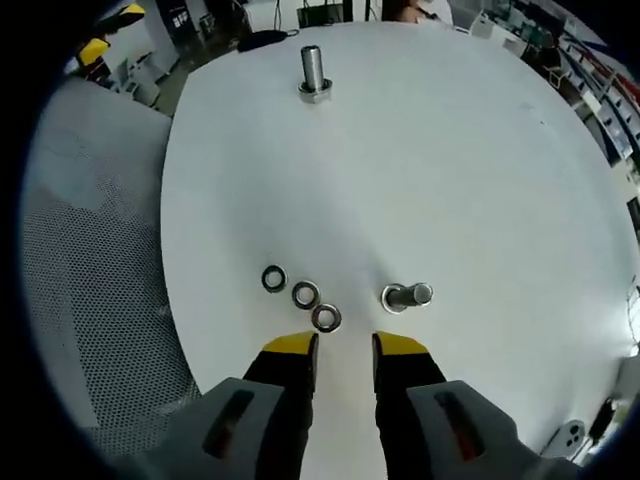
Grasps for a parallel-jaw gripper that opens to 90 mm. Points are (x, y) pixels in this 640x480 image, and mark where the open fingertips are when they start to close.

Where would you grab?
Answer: [[388, 255], [416, 338]]

